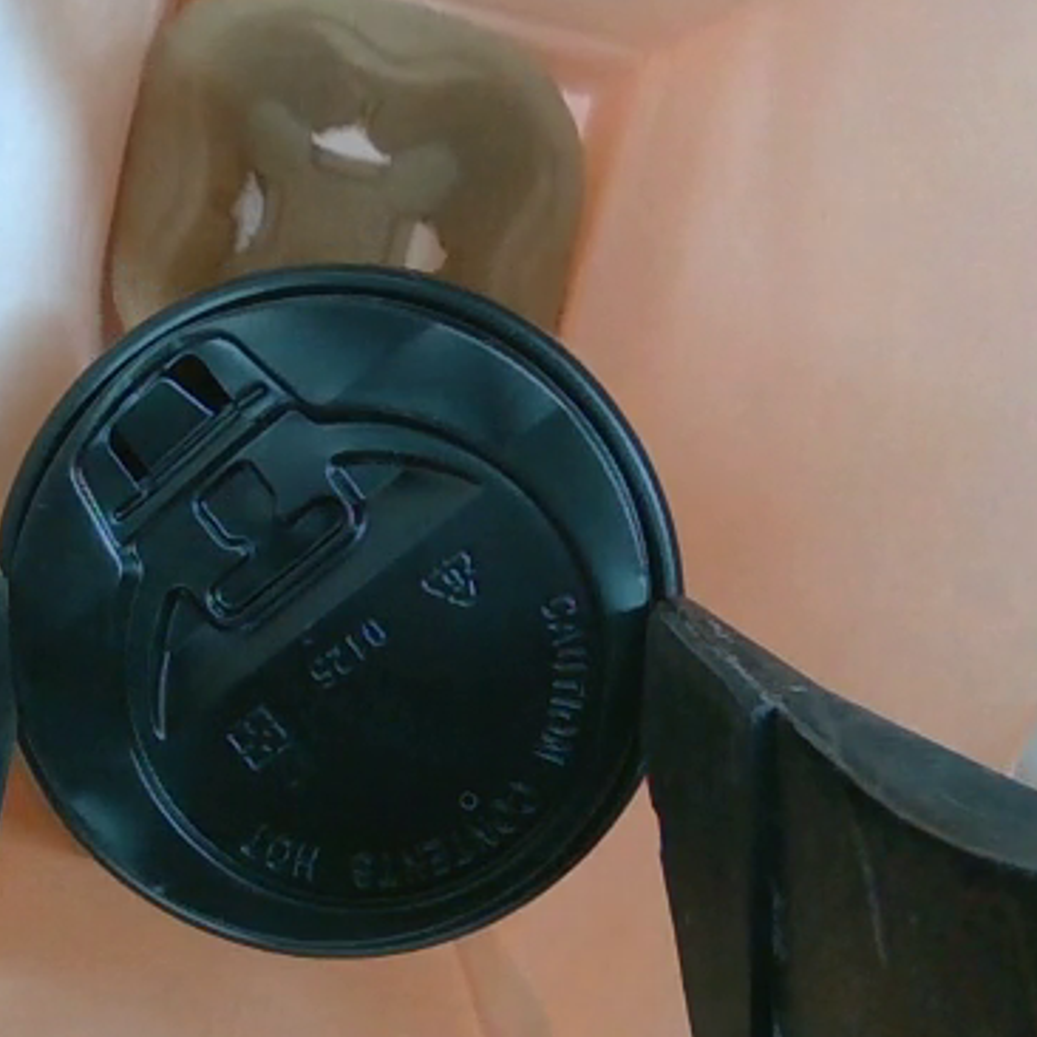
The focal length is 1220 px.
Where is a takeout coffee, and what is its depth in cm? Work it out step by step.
Pixel: (335, 729)
Edge pixels: (265, 949), (394, 272)
Apparent size = sqrt((394 - 265)**2 + (949 - 272)**2) = 689 px
Physical size ~ 8.3 cm
Depth = focal length * physical size / apparent size = 1220 * 8.3 / 689 = 14.7 cm
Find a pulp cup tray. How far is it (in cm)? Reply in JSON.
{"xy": [349, 148], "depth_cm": 26.0}
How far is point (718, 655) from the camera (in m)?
0.117
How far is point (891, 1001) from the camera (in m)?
0.074
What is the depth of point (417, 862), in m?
0.146
